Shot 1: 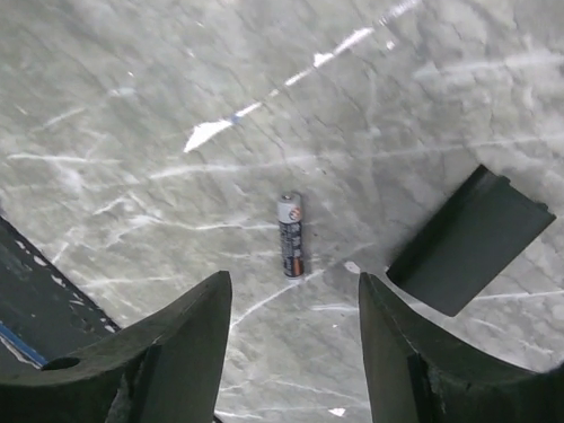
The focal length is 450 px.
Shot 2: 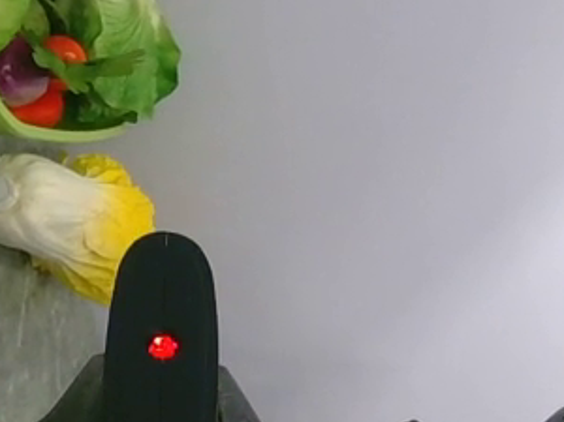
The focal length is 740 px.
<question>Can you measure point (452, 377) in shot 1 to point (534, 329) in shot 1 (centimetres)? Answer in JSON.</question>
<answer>{"value_cm": 17.6}</answer>
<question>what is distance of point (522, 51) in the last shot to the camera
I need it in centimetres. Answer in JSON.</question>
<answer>{"value_cm": 78.0}</answer>
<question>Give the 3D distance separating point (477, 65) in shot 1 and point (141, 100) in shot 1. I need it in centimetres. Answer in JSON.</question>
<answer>{"value_cm": 12.6}</answer>
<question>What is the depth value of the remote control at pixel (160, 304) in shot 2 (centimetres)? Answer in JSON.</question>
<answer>{"value_cm": 9.6}</answer>
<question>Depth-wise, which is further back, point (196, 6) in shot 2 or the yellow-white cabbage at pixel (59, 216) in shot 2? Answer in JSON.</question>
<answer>{"value": "point (196, 6) in shot 2"}</answer>
